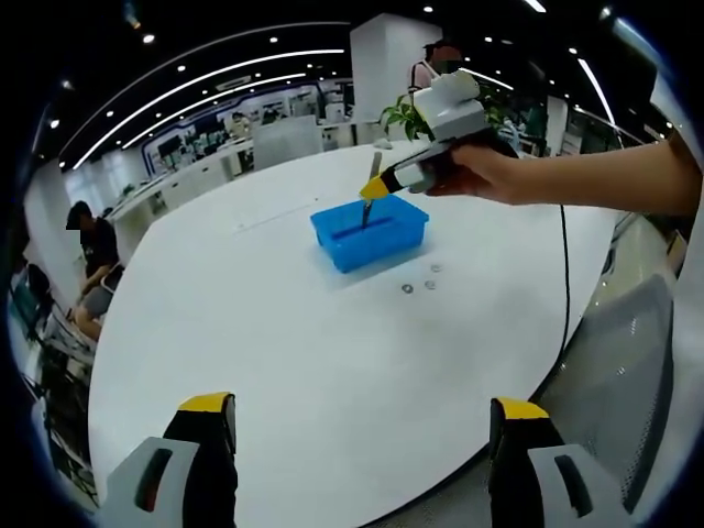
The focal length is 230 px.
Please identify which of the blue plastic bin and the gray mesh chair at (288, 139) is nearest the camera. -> The blue plastic bin
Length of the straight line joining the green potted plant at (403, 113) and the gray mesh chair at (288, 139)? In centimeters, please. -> Roughly 95.8 cm
